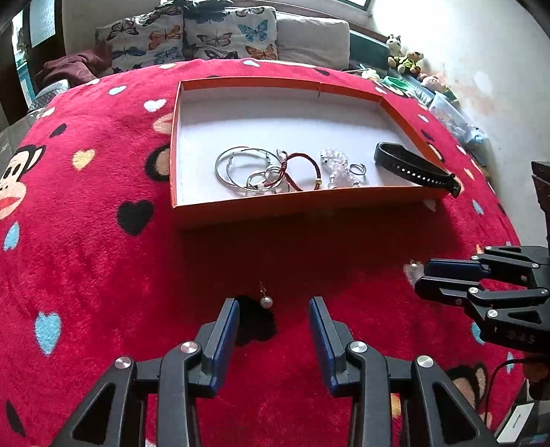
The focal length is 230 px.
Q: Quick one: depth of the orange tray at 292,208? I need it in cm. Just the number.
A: 16.4
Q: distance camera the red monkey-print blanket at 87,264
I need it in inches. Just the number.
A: 4.8
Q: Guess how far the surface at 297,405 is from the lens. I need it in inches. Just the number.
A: 4.0
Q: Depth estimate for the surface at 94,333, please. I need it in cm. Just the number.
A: 10.0
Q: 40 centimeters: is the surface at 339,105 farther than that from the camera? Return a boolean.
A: false
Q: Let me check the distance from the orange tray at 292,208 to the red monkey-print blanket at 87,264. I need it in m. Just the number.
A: 0.158
